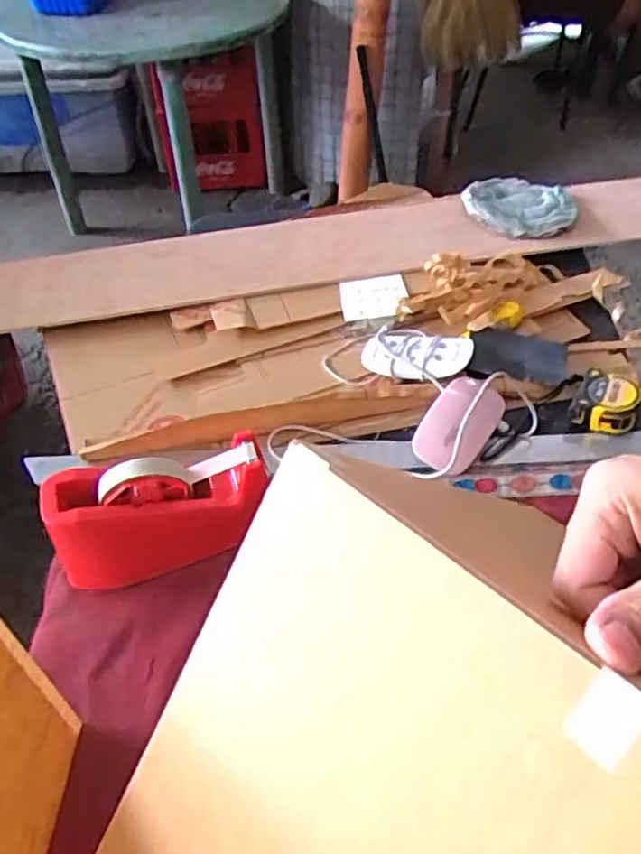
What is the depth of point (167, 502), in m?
0.571
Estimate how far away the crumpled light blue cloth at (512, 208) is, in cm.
100.4
